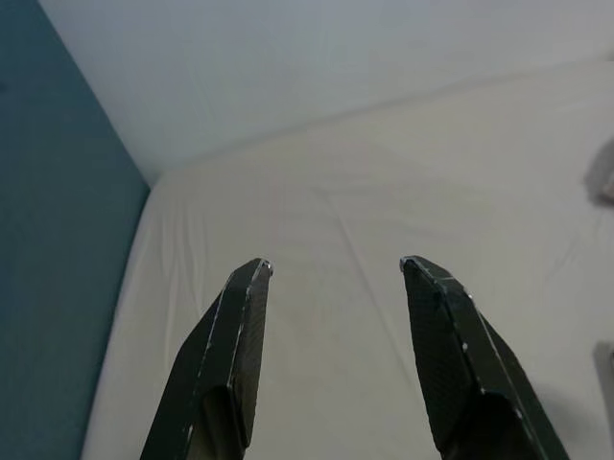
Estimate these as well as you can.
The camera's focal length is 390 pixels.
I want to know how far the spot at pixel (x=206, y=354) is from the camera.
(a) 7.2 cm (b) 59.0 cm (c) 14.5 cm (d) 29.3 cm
(a) 7.2 cm
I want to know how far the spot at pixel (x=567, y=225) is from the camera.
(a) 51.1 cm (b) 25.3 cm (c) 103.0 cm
(a) 51.1 cm
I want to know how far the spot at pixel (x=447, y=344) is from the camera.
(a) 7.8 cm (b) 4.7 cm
(a) 7.8 cm
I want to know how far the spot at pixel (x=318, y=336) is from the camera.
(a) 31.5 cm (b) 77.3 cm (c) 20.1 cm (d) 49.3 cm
(d) 49.3 cm
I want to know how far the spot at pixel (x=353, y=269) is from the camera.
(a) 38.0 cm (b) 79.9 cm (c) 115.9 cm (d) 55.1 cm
(d) 55.1 cm
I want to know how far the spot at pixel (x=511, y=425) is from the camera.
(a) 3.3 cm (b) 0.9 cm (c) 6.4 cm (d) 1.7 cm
(c) 6.4 cm
